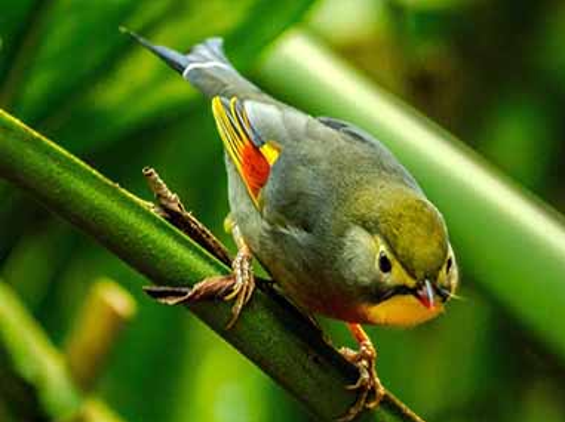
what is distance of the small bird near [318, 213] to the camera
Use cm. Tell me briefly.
The small bird near [318, 213] sits 54.8 centimeters from the camera.
